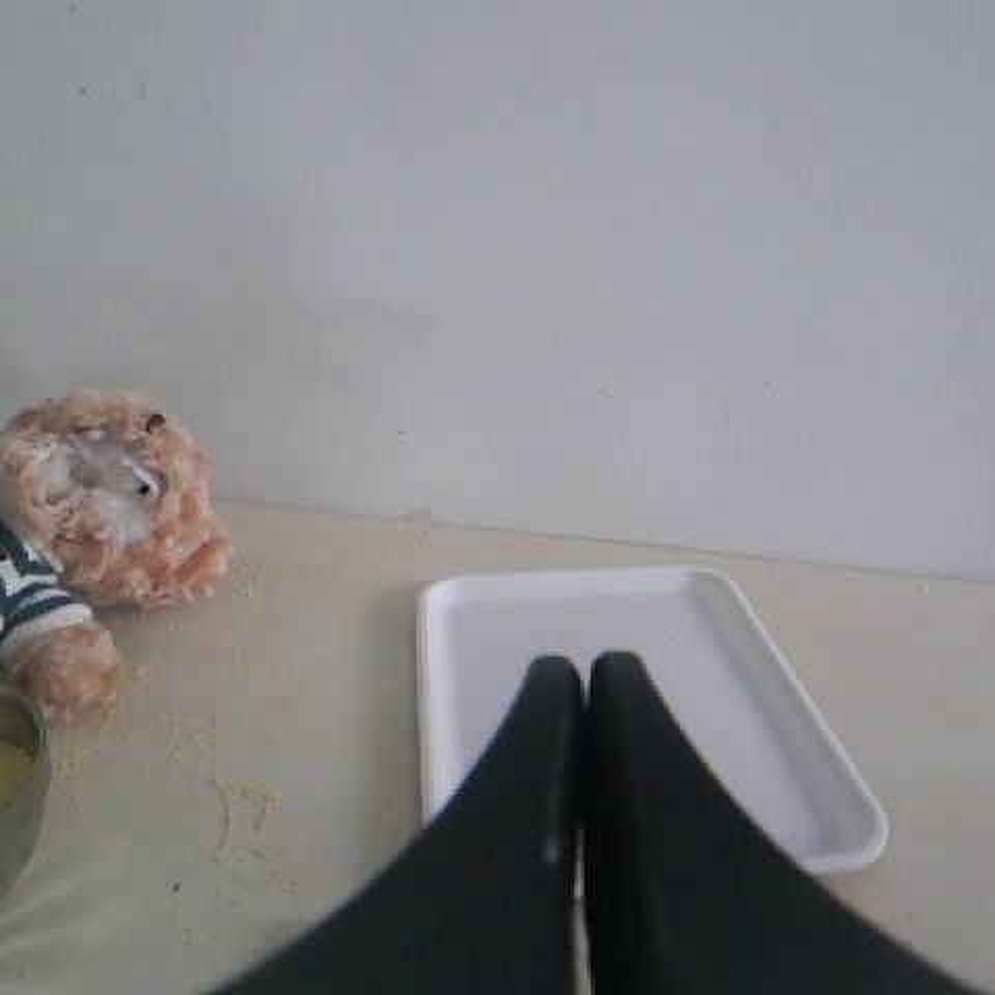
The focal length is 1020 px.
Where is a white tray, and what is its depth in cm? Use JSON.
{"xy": [736, 699], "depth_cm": 54.2}
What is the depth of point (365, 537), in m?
0.703
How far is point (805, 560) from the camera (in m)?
0.700
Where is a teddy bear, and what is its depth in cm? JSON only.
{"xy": [83, 513], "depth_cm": 54.6}
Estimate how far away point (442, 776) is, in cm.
46.7
